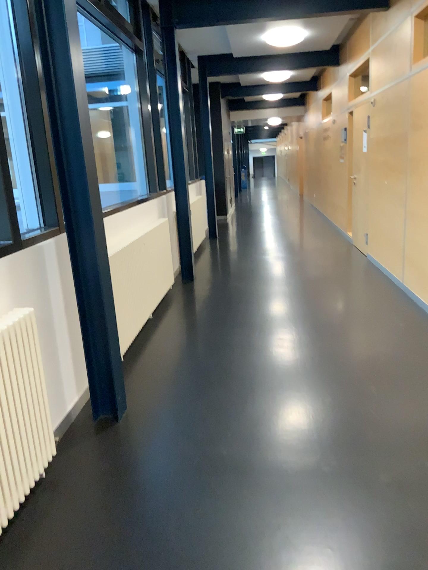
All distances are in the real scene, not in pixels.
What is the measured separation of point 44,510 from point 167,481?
1.76 ft

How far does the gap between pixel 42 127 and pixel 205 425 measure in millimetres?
1888

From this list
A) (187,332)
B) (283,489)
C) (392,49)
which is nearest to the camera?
(283,489)

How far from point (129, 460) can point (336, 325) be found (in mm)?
2271

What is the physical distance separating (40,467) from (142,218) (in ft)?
8.21

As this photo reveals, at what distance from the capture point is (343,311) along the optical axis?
4332 millimetres

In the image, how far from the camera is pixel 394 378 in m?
3.03

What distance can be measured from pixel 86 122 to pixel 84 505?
1.81 metres

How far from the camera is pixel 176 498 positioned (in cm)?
206

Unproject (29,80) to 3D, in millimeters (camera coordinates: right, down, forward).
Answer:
(-1015, -1096, 2611)

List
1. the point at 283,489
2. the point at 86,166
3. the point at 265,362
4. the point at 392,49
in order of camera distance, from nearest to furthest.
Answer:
the point at 283,489 < the point at 86,166 < the point at 265,362 < the point at 392,49

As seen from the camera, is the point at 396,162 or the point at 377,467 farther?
the point at 396,162

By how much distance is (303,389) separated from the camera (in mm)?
2965

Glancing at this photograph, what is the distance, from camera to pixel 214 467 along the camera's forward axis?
226 cm

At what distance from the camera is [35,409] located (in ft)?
6.81

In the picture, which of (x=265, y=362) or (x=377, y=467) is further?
(x=265, y=362)

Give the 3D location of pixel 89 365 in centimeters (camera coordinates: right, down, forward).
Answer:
(-71, 50, 272)

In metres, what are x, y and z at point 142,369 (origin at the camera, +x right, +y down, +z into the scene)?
(-0.50, 0.65, 3.39)

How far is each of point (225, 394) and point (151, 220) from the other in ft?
6.74

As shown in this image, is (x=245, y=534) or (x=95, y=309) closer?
(x=245, y=534)

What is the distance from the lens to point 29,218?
8.89 feet

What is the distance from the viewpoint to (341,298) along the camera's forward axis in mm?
4707

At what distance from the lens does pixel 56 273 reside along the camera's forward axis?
262cm
